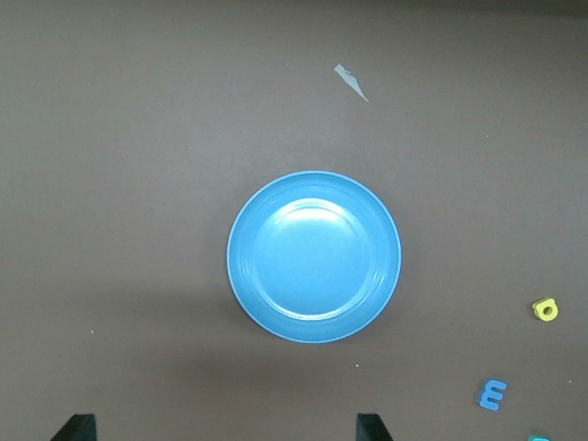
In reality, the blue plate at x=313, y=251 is 7.8 inches wide.
